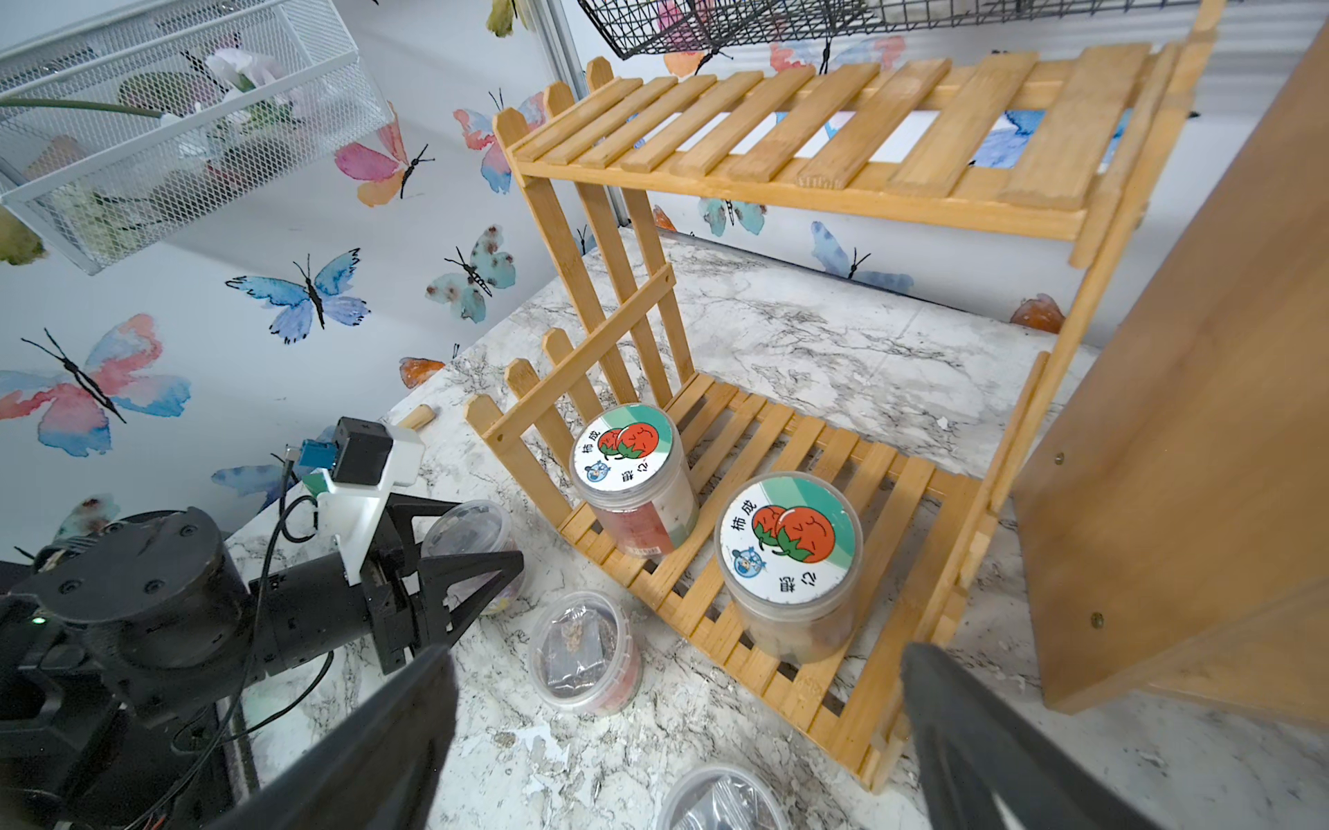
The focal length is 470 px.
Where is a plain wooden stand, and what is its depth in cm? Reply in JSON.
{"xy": [1054, 200], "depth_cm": 12.6}
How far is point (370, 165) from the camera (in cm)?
58.8
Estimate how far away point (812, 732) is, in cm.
28.1
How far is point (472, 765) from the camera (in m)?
0.333
